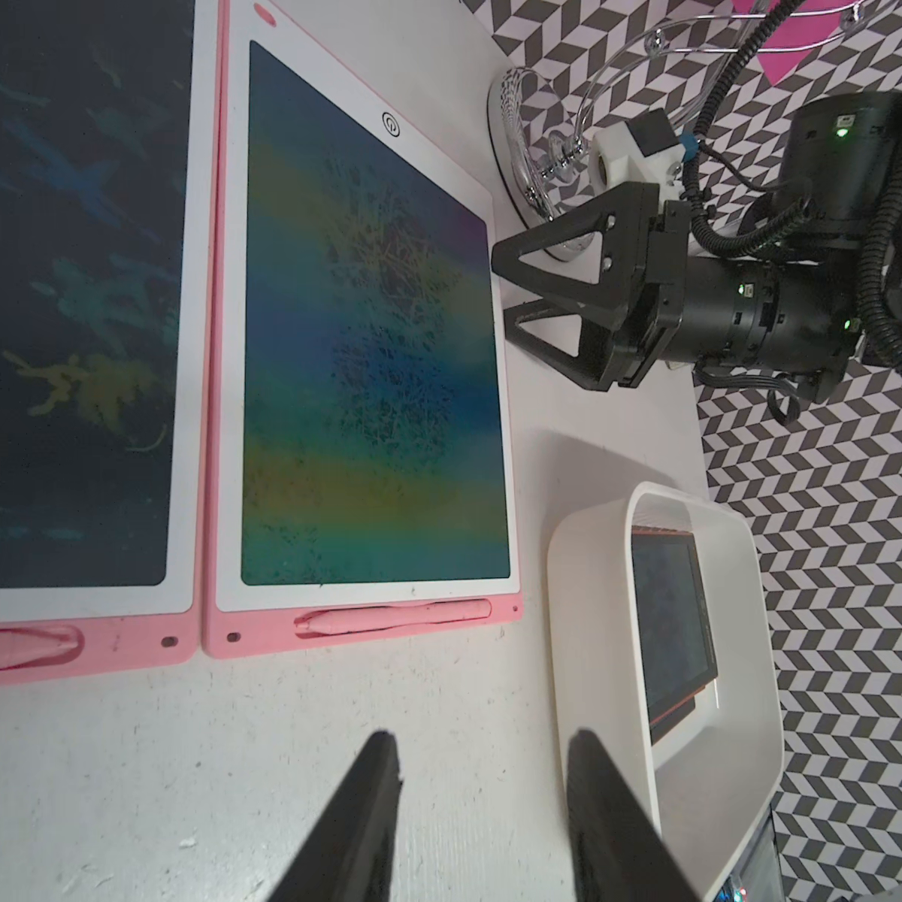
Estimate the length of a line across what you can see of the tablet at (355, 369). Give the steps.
Actual size ≈ 27.5 cm
Edge pixels: (343, 66), (365, 605)
Size in pixels = √((365 - 343)² + (605 - 66)²) = 539 px
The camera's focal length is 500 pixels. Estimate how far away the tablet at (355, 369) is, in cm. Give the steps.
Depth = focal length × actual size / size in pixels = 500 × 27.5 / 539 = 25.5 cm
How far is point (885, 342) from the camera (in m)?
0.247
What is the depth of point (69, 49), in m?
0.175
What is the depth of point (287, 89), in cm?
24.7
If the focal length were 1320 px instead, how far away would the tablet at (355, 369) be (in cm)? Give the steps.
Depth = focal length × actual size / size in pixels = 1320 × 27.5 / 539 = 67.3 cm
